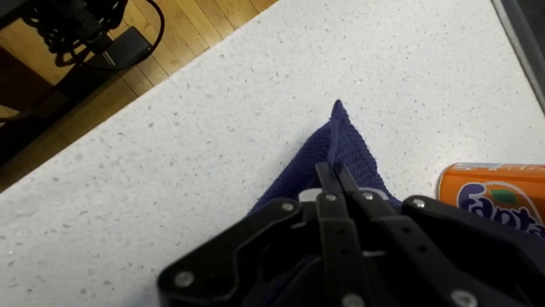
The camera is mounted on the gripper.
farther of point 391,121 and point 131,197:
point 391,121
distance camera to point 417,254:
84 millimetres
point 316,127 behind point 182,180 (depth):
40 millimetres
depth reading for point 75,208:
177 millimetres
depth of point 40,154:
884 millimetres
